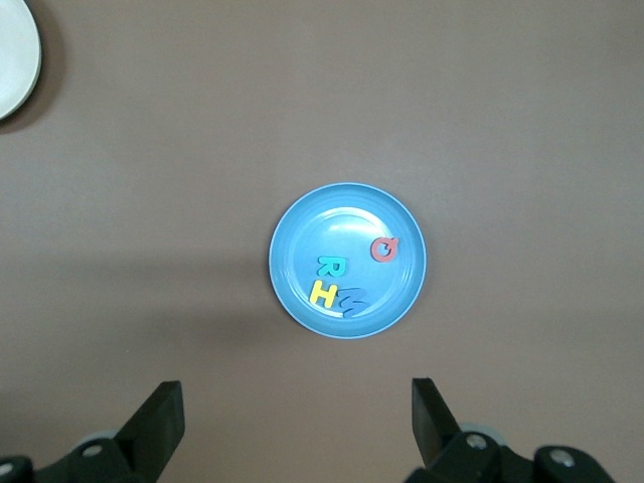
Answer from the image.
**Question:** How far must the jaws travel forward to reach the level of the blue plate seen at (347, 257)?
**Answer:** The blue plate seen at (347, 257) is 13.6 inches ahead.

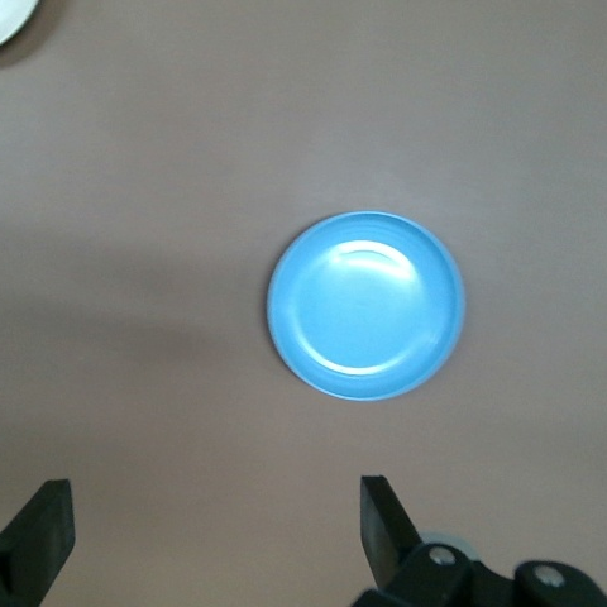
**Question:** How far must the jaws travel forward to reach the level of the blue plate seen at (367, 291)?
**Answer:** The blue plate seen at (367, 291) is 14.1 inches ahead.

